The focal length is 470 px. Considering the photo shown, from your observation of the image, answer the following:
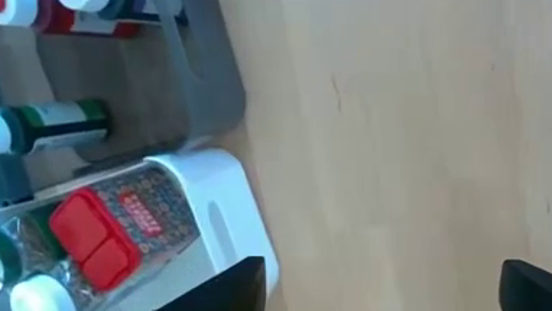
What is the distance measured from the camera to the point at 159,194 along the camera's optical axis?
14.62 inches

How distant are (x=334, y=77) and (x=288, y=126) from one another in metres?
0.050

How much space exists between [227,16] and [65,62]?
157mm

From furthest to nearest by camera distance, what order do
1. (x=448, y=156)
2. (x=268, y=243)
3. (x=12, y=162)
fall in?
(x=12, y=162)
(x=268, y=243)
(x=448, y=156)

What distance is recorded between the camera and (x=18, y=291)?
328mm

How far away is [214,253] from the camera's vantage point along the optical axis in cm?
29.8

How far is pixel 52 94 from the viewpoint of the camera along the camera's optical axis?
432 millimetres

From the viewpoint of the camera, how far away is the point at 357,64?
1.027 feet

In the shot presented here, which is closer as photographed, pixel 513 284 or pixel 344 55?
pixel 513 284

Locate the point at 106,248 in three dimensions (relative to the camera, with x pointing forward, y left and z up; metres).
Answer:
(0.320, 0.111, -0.062)

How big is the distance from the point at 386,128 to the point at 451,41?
0.068 m

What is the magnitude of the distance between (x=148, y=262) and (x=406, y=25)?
23.6 centimetres

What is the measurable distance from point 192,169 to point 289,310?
0.485 ft

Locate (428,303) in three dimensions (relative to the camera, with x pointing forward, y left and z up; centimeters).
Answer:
(32.1, -11.0, -10.7)

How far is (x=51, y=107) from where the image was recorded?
1.208 ft

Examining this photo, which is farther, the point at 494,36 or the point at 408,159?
the point at 408,159

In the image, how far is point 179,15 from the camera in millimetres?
305

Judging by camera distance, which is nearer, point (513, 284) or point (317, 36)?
point (513, 284)

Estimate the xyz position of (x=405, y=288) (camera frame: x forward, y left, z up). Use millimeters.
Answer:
(327, -95, -97)

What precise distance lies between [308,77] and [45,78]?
239mm

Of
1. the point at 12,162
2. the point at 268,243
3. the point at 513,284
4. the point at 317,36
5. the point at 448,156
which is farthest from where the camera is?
the point at 12,162

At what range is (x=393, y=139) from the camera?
311 millimetres

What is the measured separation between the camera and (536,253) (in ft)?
0.928
